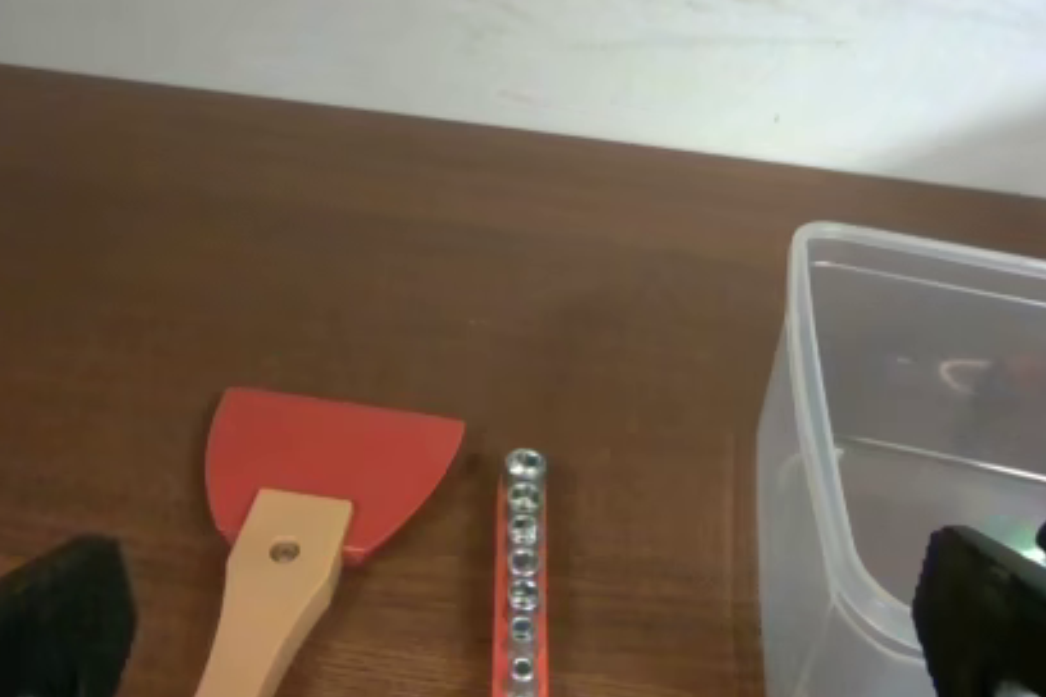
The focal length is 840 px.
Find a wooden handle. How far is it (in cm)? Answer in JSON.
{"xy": [290, 536], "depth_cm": 27.6}
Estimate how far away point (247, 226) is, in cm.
46.9
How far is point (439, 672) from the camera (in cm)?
26.0
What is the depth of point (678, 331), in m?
0.43
